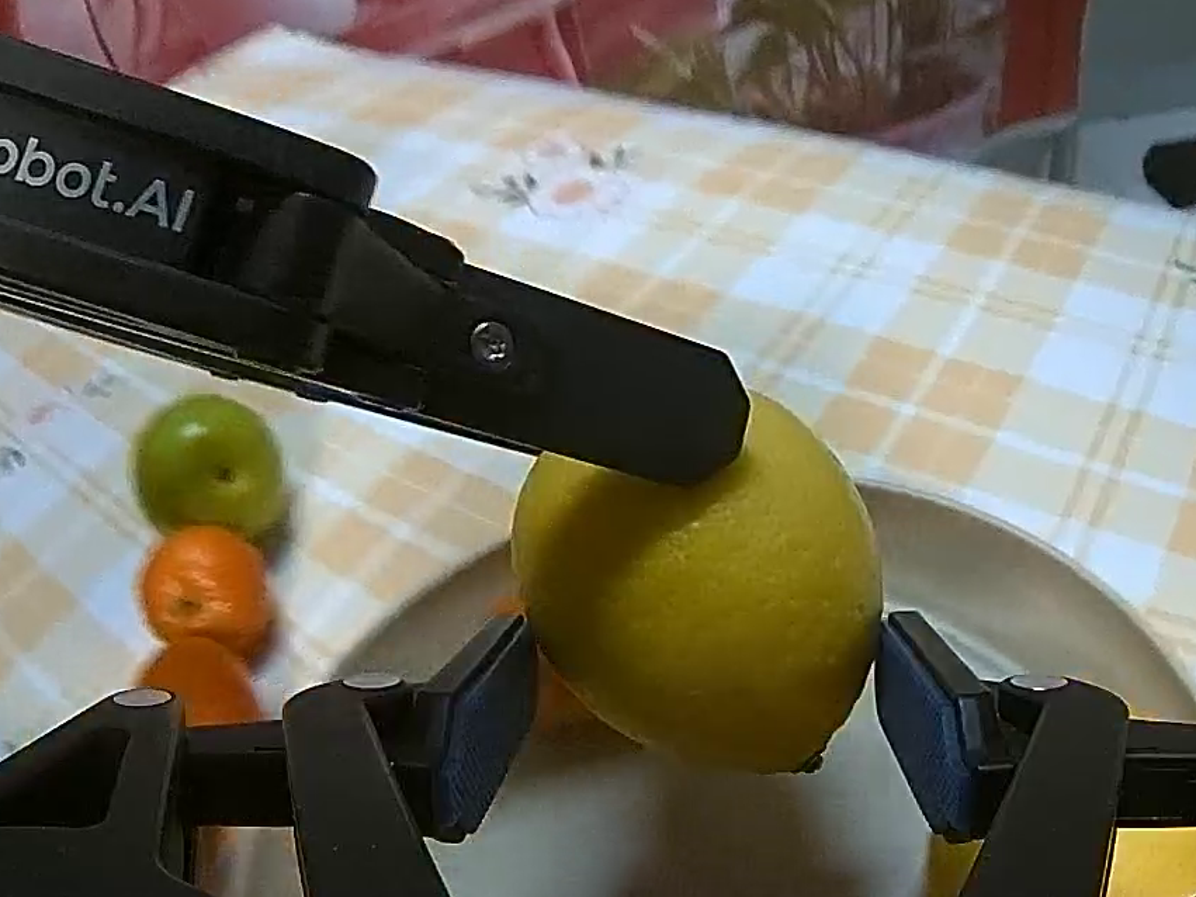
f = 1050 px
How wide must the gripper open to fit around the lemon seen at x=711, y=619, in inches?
1.8
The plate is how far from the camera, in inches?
8.0
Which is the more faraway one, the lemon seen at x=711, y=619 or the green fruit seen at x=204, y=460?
green fruit
